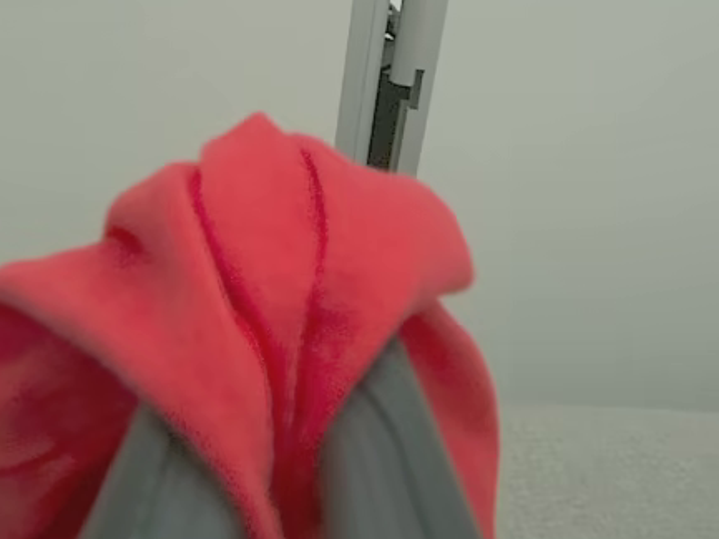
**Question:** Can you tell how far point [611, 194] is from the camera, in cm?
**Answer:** About 76.6 centimetres from the camera.

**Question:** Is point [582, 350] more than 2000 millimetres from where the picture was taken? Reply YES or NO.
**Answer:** NO.

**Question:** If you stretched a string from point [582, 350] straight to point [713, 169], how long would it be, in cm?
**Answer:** About 21.4 centimetres.

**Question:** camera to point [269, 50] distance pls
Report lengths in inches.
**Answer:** That's 25.1 inches.

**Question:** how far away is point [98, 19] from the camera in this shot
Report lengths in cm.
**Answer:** 59.5 centimetres.

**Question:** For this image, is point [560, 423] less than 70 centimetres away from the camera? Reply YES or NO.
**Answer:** YES.

